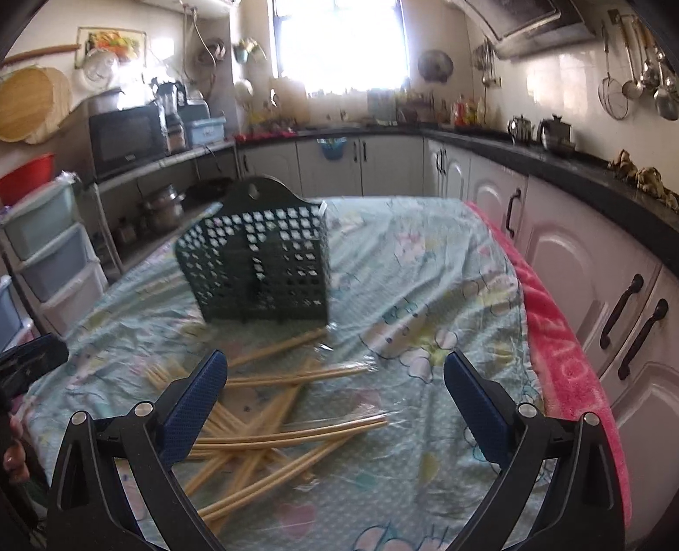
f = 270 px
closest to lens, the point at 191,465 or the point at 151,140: the point at 191,465
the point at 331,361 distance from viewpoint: 0.26m
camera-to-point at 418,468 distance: 0.15m
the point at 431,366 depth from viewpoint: 0.24m
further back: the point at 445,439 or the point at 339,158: the point at 339,158
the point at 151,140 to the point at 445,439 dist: 1.33m
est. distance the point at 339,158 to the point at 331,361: 1.59m
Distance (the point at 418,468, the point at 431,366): 0.11m
